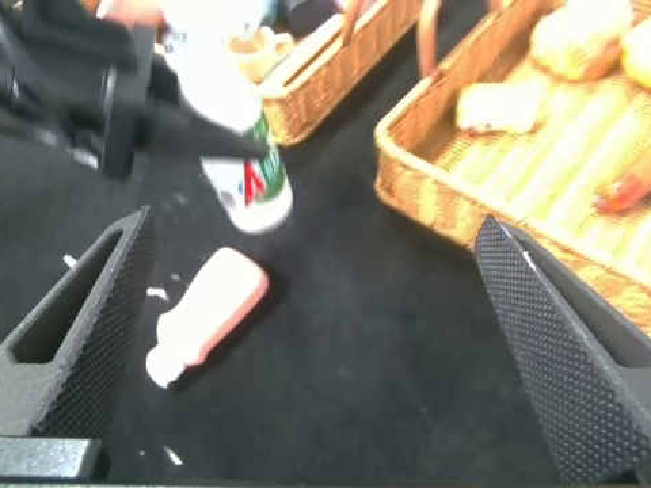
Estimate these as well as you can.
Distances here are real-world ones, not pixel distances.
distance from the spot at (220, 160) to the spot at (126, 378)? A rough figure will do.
Approximately 8 inches.
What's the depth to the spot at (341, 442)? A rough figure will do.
Roughly 12 inches from the viewpoint.
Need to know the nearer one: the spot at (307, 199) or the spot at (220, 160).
the spot at (220, 160)
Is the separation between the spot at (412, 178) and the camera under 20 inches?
yep
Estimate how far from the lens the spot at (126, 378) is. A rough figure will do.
13 inches.
